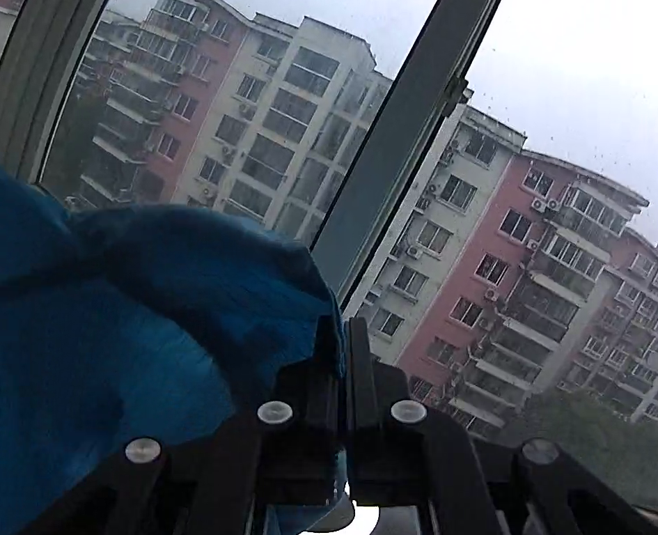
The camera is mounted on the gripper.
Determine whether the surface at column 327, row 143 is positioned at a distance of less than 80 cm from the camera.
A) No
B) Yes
B) Yes
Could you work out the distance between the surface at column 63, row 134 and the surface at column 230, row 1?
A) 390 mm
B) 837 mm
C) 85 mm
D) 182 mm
A) 390 mm
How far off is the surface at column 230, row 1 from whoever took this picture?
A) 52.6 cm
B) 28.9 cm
A) 52.6 cm
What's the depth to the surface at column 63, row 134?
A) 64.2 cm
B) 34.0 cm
A) 64.2 cm
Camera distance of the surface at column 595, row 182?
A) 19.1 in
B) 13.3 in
A) 19.1 in
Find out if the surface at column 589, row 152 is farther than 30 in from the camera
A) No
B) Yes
A) No
